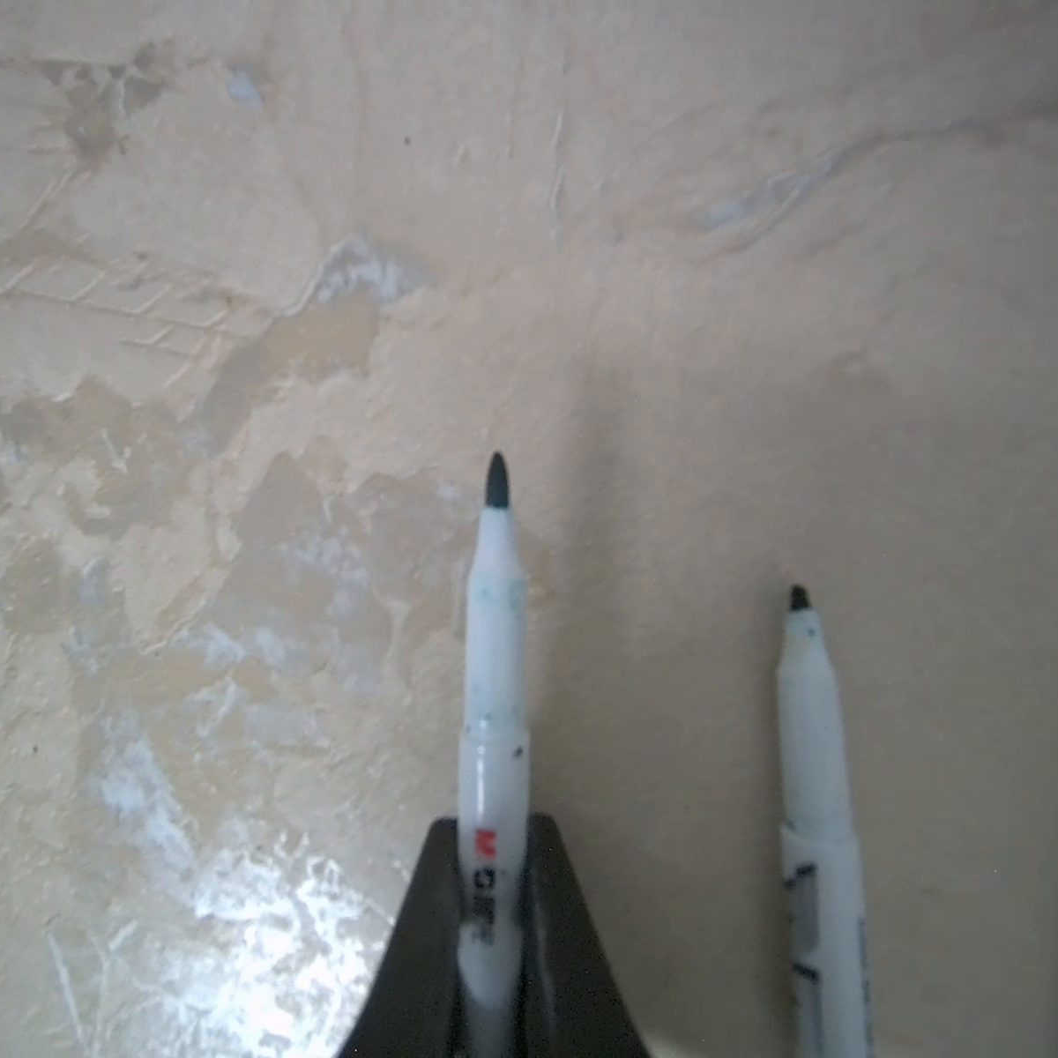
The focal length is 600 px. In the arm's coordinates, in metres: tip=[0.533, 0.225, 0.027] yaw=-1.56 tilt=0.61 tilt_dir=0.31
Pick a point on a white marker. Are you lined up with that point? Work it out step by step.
White marker: at (485, 890)
Spot straight below the gripper: (483, 861)
Error right in the picture ≈ 0.004 m
Error up in the picture ≈ 0.003 m
Picture right, in the arm's axes = (cos(yaw), sin(yaw)) = (cos(-1.56), sin(-1.56)) = (0.011, -1.000)
Picture up, in the arm's axes = (-sin(yaw), cos(yaw)) = (1.000, 0.011)
Move = error right × picture right + error up × picture up = 0.004 × (0.011, -1.000) + 0.003 × (1.000, 0.011) = (0.003, -0.004) m
Goal = tip + move = (0.533, 0.225) + (0.003, -0.004) = (0.536, 0.221) m
Length of the move = √(0.003² + (-0.004)²) = 0.005 m
Lined up (within 0.02 m)? 0.005 < 0.02, so yes
